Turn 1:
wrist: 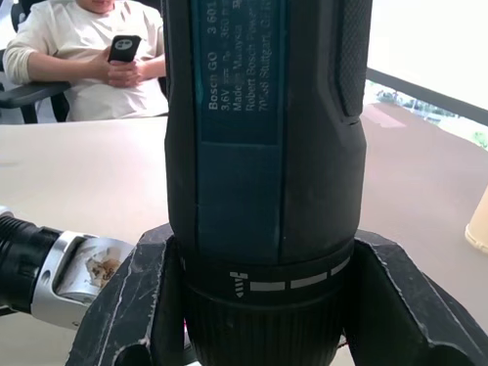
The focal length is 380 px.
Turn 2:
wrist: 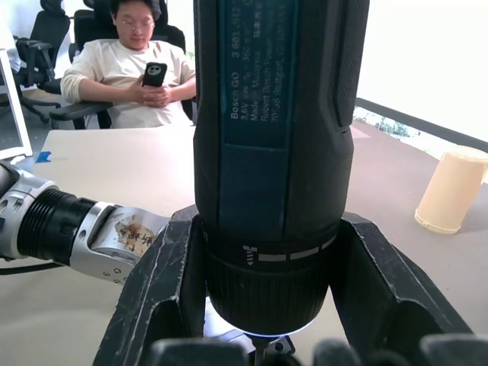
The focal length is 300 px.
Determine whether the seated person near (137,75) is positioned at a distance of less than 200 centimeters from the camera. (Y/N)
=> Y
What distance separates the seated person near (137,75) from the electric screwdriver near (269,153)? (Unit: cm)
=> about 139.2 centimeters
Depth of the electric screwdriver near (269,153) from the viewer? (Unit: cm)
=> about 6.1 centimeters
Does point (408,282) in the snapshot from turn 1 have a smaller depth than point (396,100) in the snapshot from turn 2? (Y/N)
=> Y
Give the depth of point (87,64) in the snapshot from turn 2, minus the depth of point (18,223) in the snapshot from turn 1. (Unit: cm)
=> 103.0 centimeters
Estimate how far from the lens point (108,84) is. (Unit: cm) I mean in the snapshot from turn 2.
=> about 125.8 centimeters
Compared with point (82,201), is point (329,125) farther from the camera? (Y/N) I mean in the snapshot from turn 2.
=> N
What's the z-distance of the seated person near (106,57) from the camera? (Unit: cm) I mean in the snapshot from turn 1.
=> about 118.9 centimeters
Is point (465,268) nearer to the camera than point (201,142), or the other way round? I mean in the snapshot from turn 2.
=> point (201,142)
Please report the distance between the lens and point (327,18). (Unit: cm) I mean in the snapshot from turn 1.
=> about 6.0 centimeters
